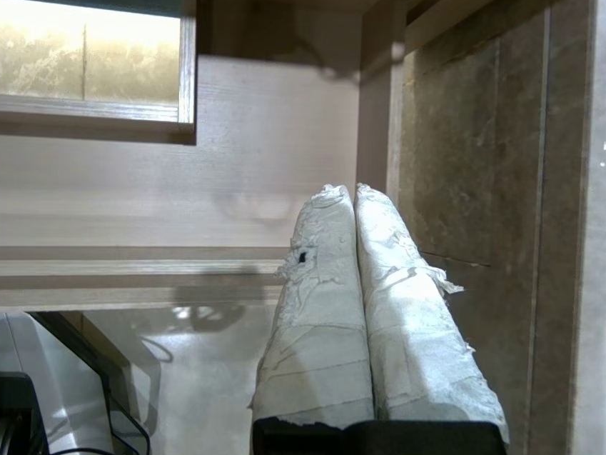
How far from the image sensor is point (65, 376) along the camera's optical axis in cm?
54.4

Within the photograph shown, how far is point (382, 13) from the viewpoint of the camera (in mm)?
536

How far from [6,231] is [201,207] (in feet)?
0.70

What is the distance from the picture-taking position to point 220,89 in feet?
1.81

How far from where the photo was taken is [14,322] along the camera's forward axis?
51.6cm

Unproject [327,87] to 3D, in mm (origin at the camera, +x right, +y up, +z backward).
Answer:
(32, 177, -583)

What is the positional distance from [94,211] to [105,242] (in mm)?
39

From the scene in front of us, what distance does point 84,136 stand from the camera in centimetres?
52.3

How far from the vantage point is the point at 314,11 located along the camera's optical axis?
1.851 ft

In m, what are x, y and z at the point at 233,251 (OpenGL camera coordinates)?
(-0.085, -0.029, -0.562)

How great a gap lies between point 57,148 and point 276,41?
0.931ft

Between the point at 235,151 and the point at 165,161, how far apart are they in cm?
8.3

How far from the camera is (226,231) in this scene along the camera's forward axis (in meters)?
0.57

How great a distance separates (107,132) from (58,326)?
0.762ft

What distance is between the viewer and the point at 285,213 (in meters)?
0.59

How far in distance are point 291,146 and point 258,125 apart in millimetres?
49

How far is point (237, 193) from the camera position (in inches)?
22.42

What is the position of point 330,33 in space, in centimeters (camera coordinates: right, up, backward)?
(3.4, 24.3, -57.5)
